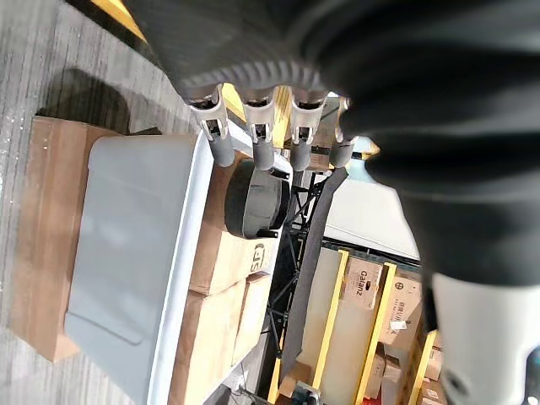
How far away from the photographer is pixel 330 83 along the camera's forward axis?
0.214ft

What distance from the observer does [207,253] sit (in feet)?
1.38

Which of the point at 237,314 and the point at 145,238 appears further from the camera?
the point at 237,314

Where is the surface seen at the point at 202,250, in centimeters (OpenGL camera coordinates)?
(-12.7, -6.6, -42.1)

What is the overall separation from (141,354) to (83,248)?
234 mm

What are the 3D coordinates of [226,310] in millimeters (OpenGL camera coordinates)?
(-102, -196, -493)

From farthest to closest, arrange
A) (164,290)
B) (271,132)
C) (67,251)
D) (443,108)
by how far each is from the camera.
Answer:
(67,251) → (164,290) → (271,132) → (443,108)

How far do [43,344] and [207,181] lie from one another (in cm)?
49.3

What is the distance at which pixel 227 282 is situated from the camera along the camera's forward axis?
460 mm

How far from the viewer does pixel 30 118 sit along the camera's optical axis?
20.04 inches

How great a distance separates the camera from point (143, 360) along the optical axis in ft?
1.28

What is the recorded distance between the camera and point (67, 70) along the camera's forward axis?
0.55 meters

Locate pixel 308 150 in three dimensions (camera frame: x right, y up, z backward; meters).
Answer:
(0.018, 0.037, -0.154)

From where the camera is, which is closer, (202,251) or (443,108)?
(443,108)

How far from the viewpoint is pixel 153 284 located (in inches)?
15.56

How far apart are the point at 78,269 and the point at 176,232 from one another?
26.1cm

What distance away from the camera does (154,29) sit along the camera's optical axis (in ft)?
0.21

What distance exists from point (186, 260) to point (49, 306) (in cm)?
35.9

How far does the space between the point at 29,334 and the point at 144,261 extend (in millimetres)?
358

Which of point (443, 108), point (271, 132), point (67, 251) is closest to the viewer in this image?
point (443, 108)

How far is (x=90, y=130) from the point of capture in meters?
0.48

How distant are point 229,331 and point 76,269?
0.32 m

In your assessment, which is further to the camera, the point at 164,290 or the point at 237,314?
the point at 237,314
